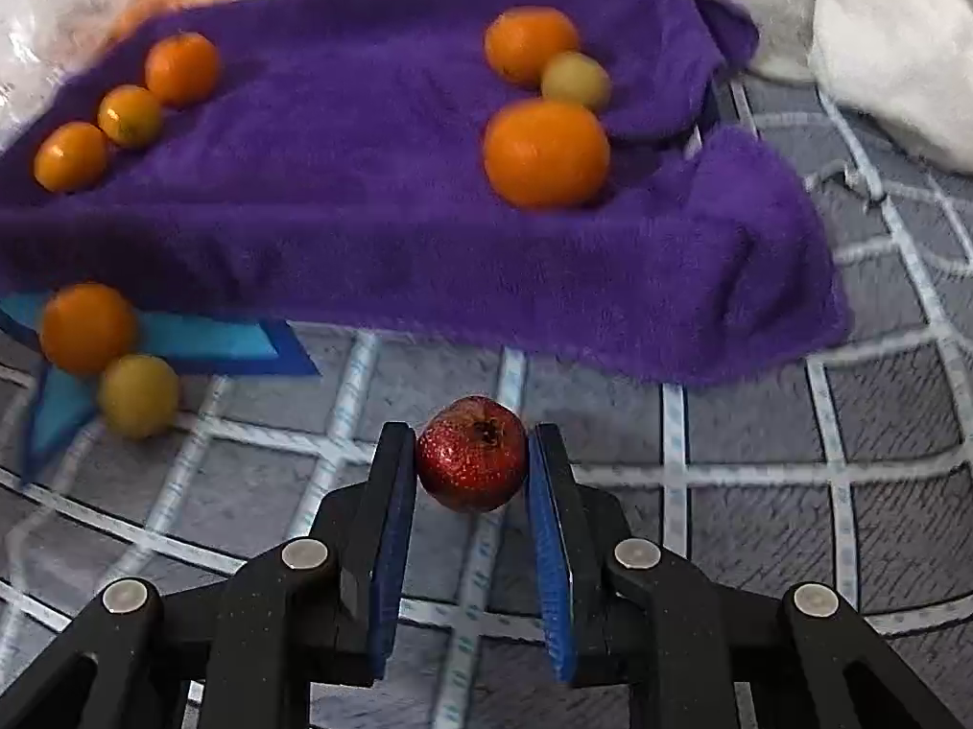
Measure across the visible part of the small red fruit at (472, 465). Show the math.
Physical size: about 2.3 cm
Endpoints: (472, 395), (472, 511)
Size in the image = 511 - 395 = 116 px
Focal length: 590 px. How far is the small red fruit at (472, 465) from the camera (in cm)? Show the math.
Distance = focal length * physical size / size in the image = 590 * 2.3 / 116 = 11.7 cm
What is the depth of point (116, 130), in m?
0.24
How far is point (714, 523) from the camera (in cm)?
11.9
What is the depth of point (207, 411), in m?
0.16
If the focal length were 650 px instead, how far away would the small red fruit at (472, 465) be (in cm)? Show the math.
Distance = focal length * physical size / size in the image = 650 * 2.3 / 116 = 12.9 cm
